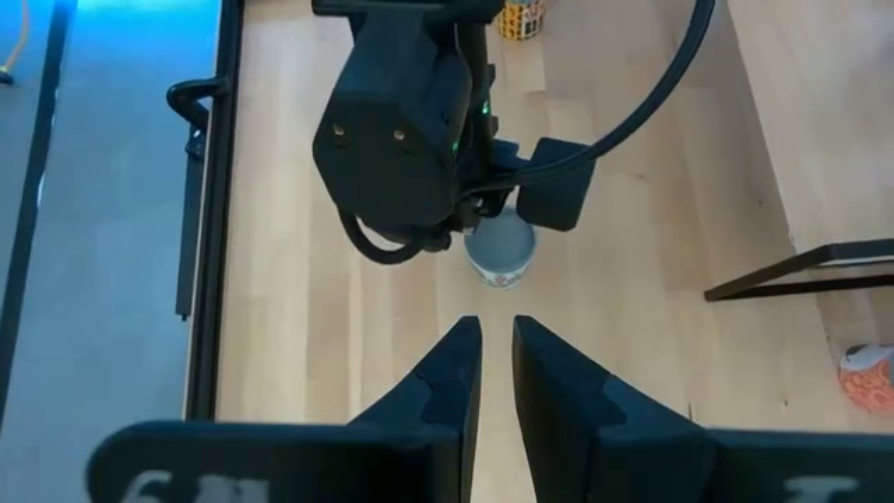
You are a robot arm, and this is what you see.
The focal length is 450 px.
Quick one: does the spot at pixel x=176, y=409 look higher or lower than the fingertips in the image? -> lower
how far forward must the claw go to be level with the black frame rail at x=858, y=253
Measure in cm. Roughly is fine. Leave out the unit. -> 17
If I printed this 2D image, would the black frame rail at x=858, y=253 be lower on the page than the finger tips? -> no
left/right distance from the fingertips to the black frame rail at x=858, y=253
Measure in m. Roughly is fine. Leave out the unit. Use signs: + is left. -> -0.24
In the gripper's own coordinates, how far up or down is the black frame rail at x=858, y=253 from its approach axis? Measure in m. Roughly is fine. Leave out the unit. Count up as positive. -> -0.04
